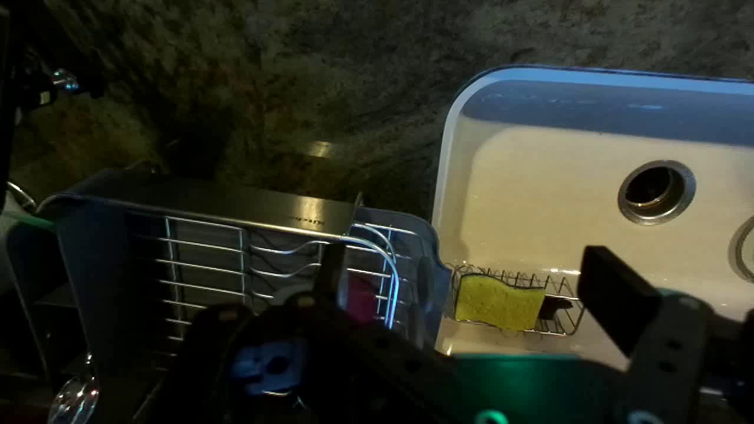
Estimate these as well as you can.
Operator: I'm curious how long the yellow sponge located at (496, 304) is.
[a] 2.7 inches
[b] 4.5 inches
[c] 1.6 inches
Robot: b
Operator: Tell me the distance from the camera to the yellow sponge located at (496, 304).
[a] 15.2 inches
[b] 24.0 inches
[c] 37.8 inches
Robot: b
